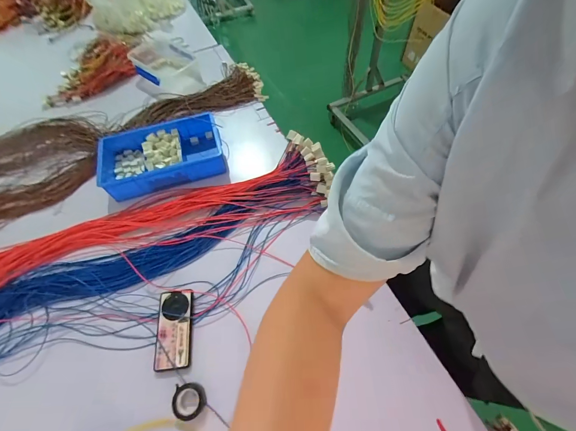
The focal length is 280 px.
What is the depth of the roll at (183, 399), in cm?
54.6
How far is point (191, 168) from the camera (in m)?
0.791
